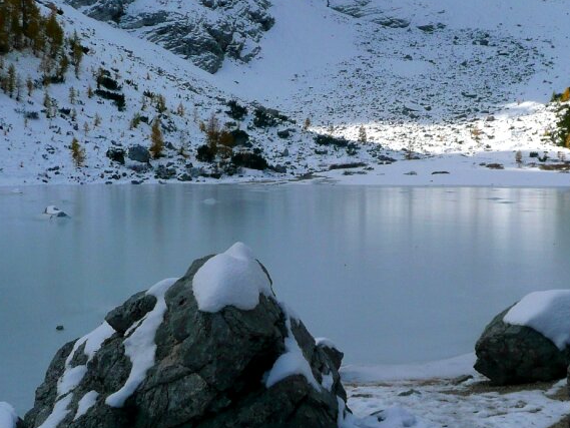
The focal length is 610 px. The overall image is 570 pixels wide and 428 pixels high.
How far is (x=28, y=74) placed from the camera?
162 feet

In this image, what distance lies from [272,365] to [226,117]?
5500 centimetres

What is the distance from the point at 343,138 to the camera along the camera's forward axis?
211ft

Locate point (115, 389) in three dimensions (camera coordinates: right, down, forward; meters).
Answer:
(-1.62, 1.70, 6.16)

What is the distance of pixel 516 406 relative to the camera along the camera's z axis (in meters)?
6.54

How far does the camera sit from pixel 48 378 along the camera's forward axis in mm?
7393

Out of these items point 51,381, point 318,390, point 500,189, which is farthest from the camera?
point 500,189

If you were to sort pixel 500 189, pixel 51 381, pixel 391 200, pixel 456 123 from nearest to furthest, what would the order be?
1. pixel 51 381
2. pixel 391 200
3. pixel 500 189
4. pixel 456 123

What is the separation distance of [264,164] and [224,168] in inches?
159

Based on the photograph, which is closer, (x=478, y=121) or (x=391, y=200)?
(x=391, y=200)

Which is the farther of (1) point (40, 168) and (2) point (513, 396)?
(1) point (40, 168)

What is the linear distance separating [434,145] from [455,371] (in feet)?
196

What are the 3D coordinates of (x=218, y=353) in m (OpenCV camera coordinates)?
(-0.60, 1.30, 5.83)

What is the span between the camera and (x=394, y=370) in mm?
8942

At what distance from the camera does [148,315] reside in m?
6.67

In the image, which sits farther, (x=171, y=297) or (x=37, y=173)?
(x=37, y=173)

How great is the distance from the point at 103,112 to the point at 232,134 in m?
10.8

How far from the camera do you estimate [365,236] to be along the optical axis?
67.7 feet

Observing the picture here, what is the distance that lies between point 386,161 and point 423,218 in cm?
3362

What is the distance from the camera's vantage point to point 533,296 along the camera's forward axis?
8.16 metres

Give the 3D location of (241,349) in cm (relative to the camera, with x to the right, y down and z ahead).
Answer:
(-39, 127, 584)

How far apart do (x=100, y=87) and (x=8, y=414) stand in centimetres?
4858

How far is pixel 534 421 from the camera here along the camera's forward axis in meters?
5.91
